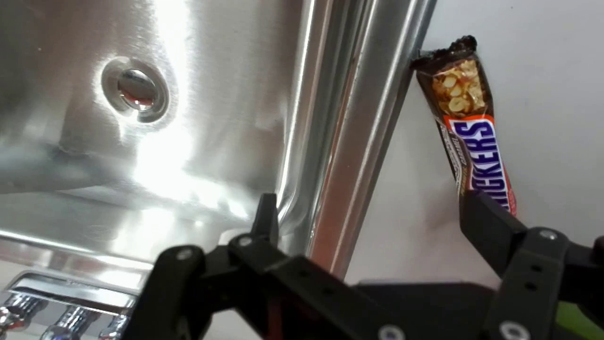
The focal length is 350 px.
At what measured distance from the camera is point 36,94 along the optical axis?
1.203ft

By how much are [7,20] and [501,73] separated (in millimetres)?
426

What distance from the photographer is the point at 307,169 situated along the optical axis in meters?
0.33

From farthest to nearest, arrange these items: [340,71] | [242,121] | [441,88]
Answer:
[242,121]
[340,71]
[441,88]

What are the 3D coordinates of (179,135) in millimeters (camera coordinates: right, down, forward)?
(-133, -38, 368)

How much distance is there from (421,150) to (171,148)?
268 mm

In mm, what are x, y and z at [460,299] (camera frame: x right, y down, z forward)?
(40, 33, 90)

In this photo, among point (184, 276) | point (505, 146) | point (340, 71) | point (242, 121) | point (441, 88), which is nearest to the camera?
point (184, 276)

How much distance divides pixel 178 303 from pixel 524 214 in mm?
240

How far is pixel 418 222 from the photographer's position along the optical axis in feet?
0.85

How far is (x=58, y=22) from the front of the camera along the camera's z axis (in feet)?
1.07

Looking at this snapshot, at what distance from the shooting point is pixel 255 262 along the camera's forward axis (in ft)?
0.34

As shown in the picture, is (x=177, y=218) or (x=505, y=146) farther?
(x=177, y=218)

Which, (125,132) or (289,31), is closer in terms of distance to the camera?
(289,31)

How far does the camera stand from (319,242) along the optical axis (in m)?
0.28

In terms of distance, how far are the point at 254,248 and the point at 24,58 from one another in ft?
1.25

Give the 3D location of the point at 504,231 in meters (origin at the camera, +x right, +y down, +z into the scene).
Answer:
(0.073, 0.022, 0.127)

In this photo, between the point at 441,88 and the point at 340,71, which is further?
the point at 340,71

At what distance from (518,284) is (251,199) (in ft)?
1.05

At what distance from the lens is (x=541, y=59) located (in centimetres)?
19.0

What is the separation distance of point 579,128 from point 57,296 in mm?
424

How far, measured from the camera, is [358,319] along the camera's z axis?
7.3 centimetres

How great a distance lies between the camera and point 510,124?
0.21 metres
